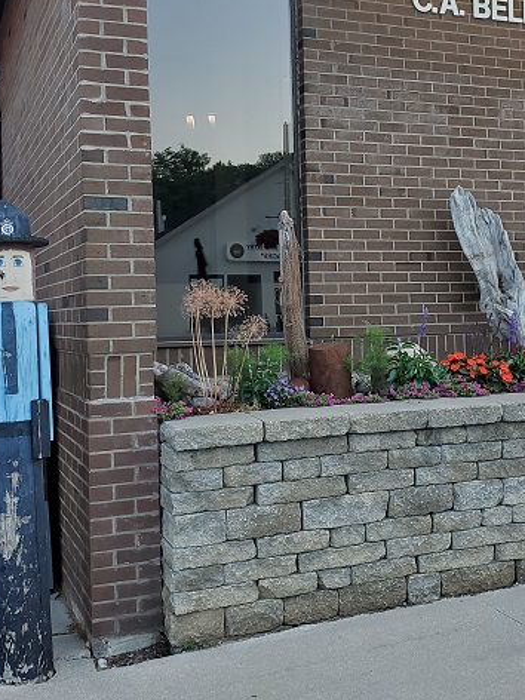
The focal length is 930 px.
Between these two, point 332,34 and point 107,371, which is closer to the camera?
point 107,371

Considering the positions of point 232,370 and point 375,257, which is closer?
point 232,370

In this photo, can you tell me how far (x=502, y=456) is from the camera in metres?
4.86

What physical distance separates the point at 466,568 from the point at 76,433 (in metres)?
2.09

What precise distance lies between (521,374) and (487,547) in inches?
47.8

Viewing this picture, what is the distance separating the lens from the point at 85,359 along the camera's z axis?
4.47m

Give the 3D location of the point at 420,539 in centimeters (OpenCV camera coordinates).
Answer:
(79, 94, 470)

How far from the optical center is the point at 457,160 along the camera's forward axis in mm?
6690

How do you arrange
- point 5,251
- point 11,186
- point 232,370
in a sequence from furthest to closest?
point 11,186 > point 232,370 > point 5,251

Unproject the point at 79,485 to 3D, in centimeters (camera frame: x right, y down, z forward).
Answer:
(-89, 66, 470)

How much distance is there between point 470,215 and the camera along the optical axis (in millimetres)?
6375

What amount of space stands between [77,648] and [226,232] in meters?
3.00

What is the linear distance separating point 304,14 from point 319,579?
12.5ft

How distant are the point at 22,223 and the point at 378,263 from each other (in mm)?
3023

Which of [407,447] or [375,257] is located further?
[375,257]

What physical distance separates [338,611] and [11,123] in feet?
17.2

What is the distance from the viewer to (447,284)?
666 cm

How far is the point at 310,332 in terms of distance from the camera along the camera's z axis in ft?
20.6

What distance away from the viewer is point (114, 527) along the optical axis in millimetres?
4429

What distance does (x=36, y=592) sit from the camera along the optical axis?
4.13 m

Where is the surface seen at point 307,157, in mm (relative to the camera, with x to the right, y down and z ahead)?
(307, -1311, 6288)

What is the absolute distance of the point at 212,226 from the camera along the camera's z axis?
254 inches

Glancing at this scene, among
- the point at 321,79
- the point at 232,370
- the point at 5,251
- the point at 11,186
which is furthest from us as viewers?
the point at 11,186
